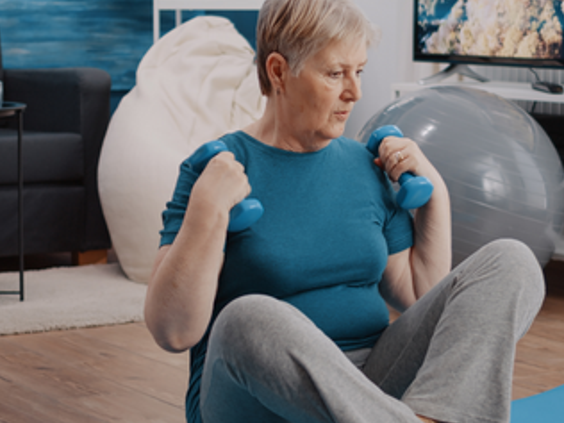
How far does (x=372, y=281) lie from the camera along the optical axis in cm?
199

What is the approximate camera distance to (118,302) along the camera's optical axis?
364 centimetres

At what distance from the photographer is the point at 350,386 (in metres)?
1.71

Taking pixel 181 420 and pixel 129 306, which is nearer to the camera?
pixel 181 420

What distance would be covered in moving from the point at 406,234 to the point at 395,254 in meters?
0.04

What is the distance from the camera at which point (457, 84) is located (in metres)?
3.87

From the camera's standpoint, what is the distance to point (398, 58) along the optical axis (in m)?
4.73

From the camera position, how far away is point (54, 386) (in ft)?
9.14

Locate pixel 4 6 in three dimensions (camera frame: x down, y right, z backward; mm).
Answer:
(-813, -1096, -4979)

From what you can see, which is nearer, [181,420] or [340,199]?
[340,199]

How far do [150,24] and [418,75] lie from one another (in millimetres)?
1305

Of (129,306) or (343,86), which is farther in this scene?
(129,306)

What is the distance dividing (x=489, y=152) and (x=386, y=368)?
1.45m

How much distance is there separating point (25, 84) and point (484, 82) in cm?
167

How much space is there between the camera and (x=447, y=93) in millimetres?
3527

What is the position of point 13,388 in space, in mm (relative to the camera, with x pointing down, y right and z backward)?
(385, -585, -2775)

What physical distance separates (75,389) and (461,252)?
3.78 ft

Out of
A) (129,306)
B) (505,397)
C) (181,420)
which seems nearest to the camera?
(505,397)

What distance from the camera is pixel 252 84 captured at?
14.7 ft

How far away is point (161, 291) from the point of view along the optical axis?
5.95 feet

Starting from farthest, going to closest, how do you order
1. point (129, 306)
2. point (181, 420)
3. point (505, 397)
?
point (129, 306), point (181, 420), point (505, 397)

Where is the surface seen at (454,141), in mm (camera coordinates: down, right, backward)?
(-188, 466, -3352)

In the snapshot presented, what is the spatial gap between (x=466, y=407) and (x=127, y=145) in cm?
241
